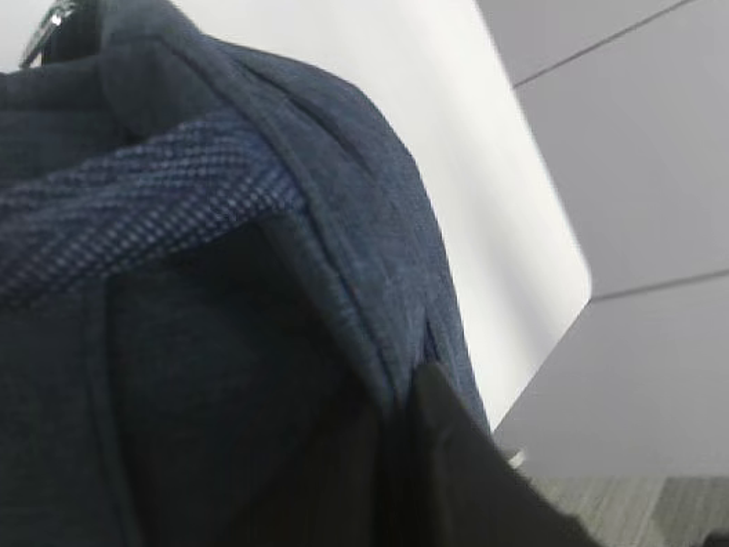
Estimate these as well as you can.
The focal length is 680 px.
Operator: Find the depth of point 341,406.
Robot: Roughly 4.0 inches
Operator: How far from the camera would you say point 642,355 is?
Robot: Roughly 37.4 inches
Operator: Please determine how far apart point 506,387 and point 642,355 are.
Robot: Roughly 17.4 inches
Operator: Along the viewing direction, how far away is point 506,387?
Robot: Roughly 23.4 inches
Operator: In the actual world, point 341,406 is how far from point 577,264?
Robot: Roughly 27.1 inches
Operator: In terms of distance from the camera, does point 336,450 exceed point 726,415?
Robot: No
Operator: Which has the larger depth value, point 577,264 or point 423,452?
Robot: Point 577,264
